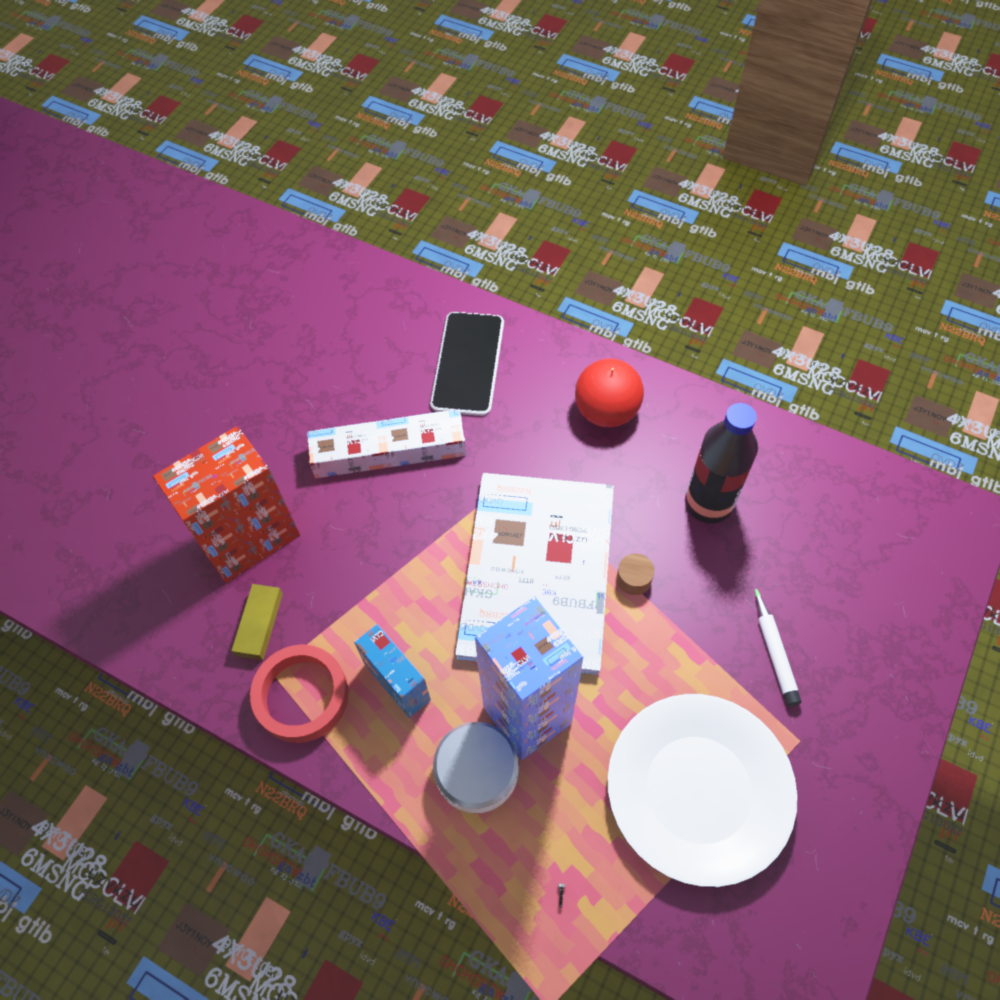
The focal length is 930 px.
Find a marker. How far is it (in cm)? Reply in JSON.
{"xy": [777, 654], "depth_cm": 98.9}
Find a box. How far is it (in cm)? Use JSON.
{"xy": [528, 676], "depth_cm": 77.8}
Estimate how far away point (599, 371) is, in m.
1.098
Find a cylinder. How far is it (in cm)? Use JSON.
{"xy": [635, 574], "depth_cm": 102.5}
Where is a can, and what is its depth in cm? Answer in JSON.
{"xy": [476, 767], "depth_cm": 91.9}
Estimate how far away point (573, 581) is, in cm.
103.3
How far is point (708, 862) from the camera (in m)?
0.894
